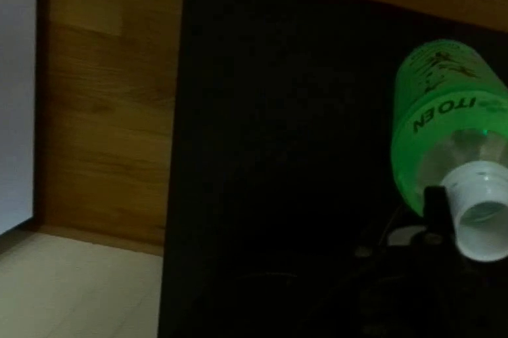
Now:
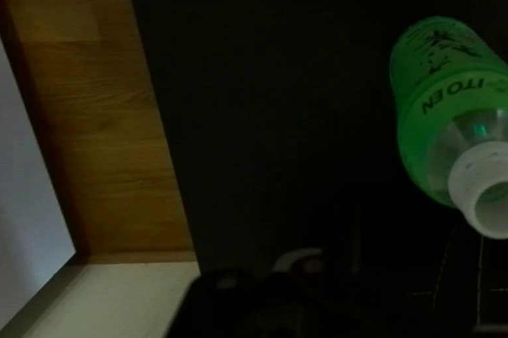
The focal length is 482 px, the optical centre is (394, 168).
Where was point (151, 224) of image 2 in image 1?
[110, 208]
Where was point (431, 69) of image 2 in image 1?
moved
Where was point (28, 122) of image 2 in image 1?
[31, 88]
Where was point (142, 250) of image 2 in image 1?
[94, 230]
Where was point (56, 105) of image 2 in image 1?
[60, 80]
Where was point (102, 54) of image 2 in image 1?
[118, 48]
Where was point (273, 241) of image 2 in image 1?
[231, 218]
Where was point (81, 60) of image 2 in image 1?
[97, 48]
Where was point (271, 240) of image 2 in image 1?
[229, 217]
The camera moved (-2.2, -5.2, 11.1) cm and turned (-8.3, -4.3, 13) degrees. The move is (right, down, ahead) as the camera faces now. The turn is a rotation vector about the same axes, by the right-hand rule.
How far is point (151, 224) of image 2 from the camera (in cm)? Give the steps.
In image 1: (110, 208)
Lens distortion: small
Corrected for the turn = (110, 208) rotated by (8.3, 4.3, -13) degrees = (167, 194)
Shift in y = 194 - 224 = -30 px
Pixels from centre = 194 - 168 = 26 px
Depth = (focal length × move down - pixels from centre × move ahead) / shift = (482 × (-5.2) - 26 × 11.1) / (-30) = (-2506.4 - 288.6) / (-30) = -2795 / (-30) = 93.2 cm
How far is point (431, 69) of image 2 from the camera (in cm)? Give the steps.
In image 1: it moved, so can't triangulate
Depth ≈ 22.5 cm
